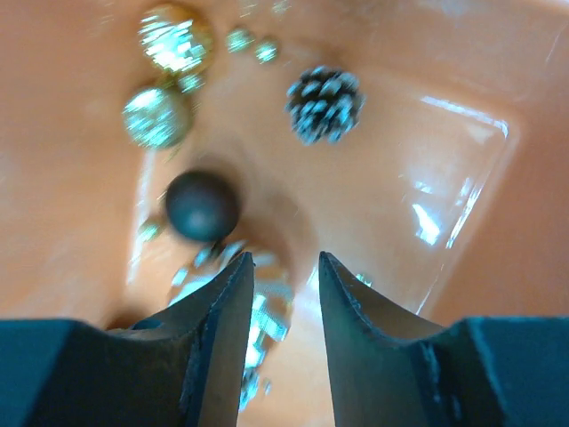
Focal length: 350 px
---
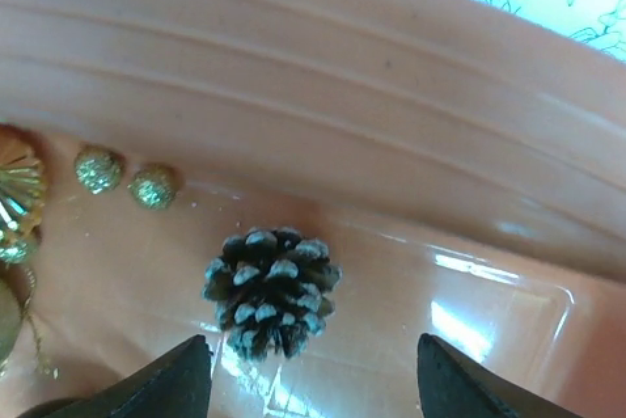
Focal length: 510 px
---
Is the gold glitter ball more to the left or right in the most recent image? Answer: Left
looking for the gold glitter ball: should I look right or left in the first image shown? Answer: Left
